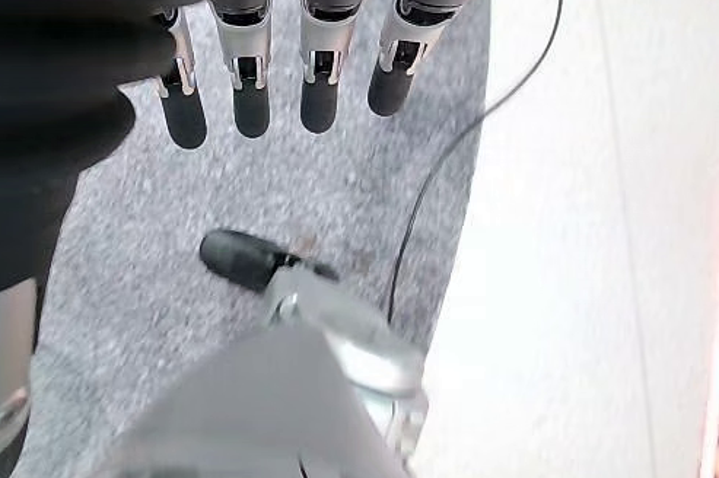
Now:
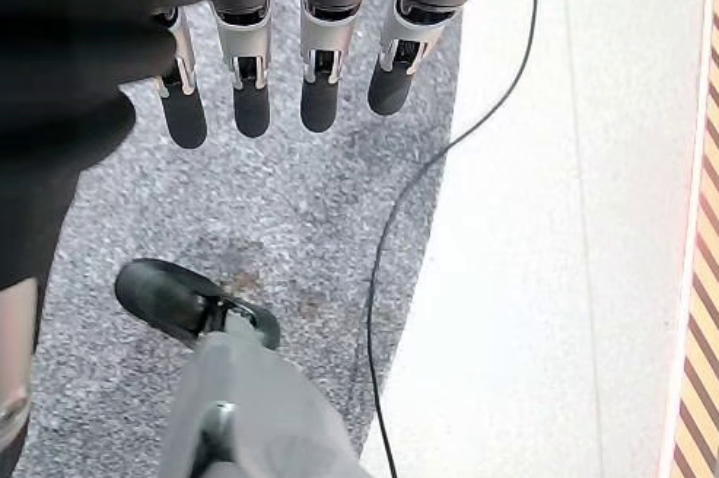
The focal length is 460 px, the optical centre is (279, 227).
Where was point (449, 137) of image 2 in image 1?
[484, 106]
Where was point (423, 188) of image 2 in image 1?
[461, 153]
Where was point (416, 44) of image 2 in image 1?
on the gripper
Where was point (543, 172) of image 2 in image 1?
[578, 132]
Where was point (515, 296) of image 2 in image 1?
[555, 248]
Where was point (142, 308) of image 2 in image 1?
[223, 267]
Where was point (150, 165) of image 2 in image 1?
[221, 150]
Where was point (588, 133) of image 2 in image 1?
[623, 91]
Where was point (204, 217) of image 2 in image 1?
[268, 192]
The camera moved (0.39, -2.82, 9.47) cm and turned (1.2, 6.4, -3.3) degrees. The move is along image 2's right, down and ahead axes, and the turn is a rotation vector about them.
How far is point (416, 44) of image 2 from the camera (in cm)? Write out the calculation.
Same point in image 1: it moves with the camera, so can't triangulate
Depth by eye ≈ 15.3 cm
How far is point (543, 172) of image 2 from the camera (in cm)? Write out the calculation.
Same point in image 1: (578, 132)
Lens distortion: small
Without the rotation = (578, 132) rotated by (-1.2, -6.4, 3.3) degrees = (513, 162)
Parallax in x = 513 − 543 = -30 px
Pixels from centre = 513 − 279 = 234 px
Depth = (focal length × move right − pixels from centre × move ahead) / parallax = (460 × 0.39 − 234 × 9.47) / (-30) = (179.4 − 2215.98) / (-30) = -2036.58 / (-30) = 67.9 cm
